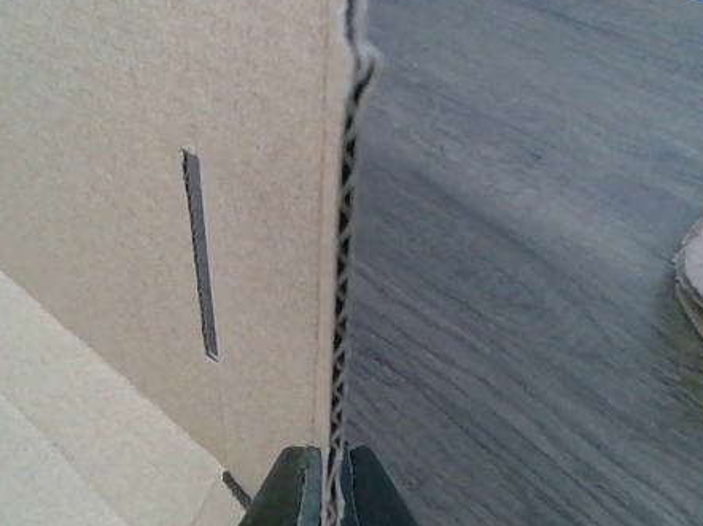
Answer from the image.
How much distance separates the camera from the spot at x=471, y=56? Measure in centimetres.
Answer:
42.8 cm.
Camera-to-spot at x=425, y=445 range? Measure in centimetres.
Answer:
25.0 cm.
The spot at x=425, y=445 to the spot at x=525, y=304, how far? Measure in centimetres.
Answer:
8.7 cm.
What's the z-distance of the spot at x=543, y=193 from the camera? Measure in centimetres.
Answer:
34.3 cm.
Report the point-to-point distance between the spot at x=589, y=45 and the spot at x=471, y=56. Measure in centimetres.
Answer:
8.4 cm.
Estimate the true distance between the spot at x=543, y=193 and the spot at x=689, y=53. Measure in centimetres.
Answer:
18.5 cm.
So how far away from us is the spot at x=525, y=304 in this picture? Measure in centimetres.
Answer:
29.5 cm.
